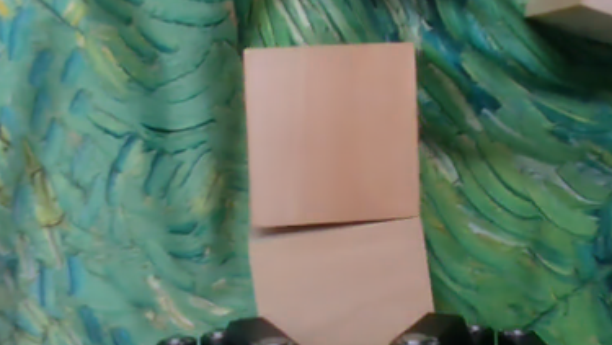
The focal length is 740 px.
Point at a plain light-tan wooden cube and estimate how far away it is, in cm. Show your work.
Location: (328, 94)
Opposite edges: (329, 45), (336, 222)
Span in pixels = √((336 − 329)² + (222 − 45)²) = 177 px
True span ≈ 5.9 cm
Distance = focal length × true span / span in pixels = 740 × 5.9 / 177 = 24.7 cm
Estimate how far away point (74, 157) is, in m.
0.291
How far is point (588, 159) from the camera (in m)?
0.304
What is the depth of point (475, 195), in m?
0.313
